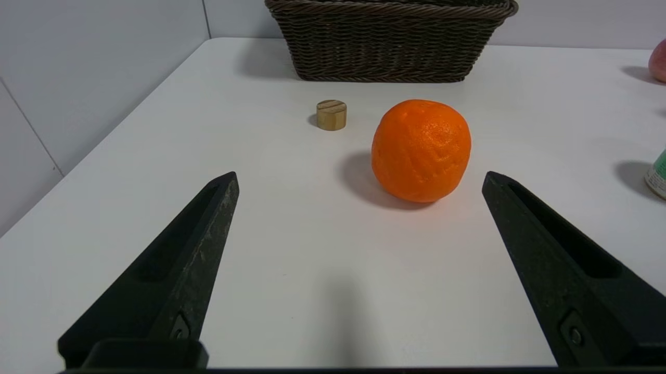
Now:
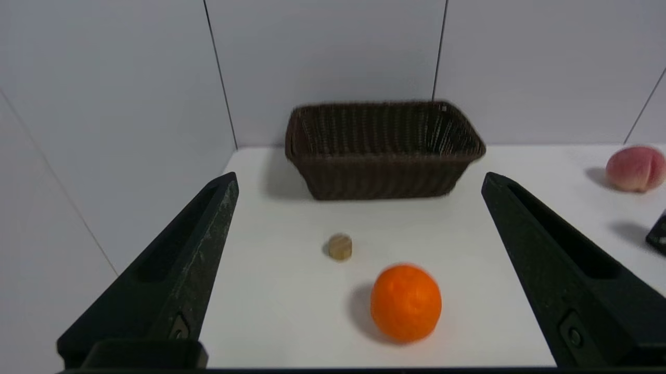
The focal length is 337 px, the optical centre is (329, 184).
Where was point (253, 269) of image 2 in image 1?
[218, 137]
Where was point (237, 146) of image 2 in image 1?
[211, 35]
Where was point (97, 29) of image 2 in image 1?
out of view
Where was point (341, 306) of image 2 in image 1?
[331, 172]
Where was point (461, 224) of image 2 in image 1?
[479, 104]
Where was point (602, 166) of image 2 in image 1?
[640, 63]
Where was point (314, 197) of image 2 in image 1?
[300, 75]
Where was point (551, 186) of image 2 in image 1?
[582, 77]
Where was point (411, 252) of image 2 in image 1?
hidden
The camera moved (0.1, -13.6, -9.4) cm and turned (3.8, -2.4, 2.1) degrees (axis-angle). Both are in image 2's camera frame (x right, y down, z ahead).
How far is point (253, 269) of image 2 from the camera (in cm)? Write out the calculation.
In image 1: (218, 137)
Lens distortion: small
Without the rotation = (218, 137) rotated by (-3.8, 2.4, -2.1) degrees = (233, 164)
Parallax in y = 164 - 269 = -105 px
Pixels from centre = 164 - 184 = -20 px
Depth = (focal length * move down - pixels from centre * move ahead) / parallax = (337 * (-13.6) - (-20) * (-9.4)) / (-105) = (-4583.2 - 188) / (-105) = -4771.2 / (-105) = 45.4 cm
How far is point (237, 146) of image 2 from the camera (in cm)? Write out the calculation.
In image 1: (211, 35)
Lens distortion: small
Without the rotation = (211, 35) rotated by (-3.8, 2.4, -2.1) degrees = (225, 67)
Parallax in y = 67 - 146 = -79 px
Pixels from centre = 67 - 184 = -117 px
Depth = (focal length * move down - pixels from centre * move ahead) / parallax = (337 * (-13.6) - (-117) * (-9.4)) / (-79) = (-4583.2 - 1099.8) / (-79) = -5683 / (-79) = 71.9 cm
